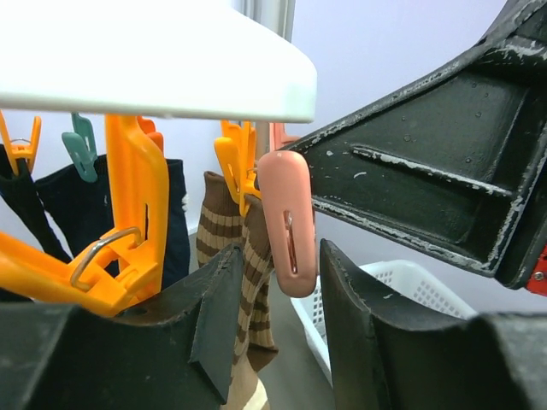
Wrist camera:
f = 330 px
| the surface at x=335, y=219 distance from viewpoint | 71.7 cm |
| range the surface at x=132, y=260 to the surface at x=364, y=202 | 8.1 cm |
| distance from the pink clip at pixel x=287, y=223 to the brown striped sock at pixel x=225, y=231 | 10.9 cm |
| the brown striped sock at pixel x=225, y=231 observed depth | 21.6 cm |
| direct distance the surface at x=92, y=194–the surface at x=63, y=312 | 22.2 cm |
| line length the surface at x=329, y=290 to the surface at x=335, y=219 | 61.3 cm |
| the surface at x=92, y=194 z distance from camera | 23.0 cm |
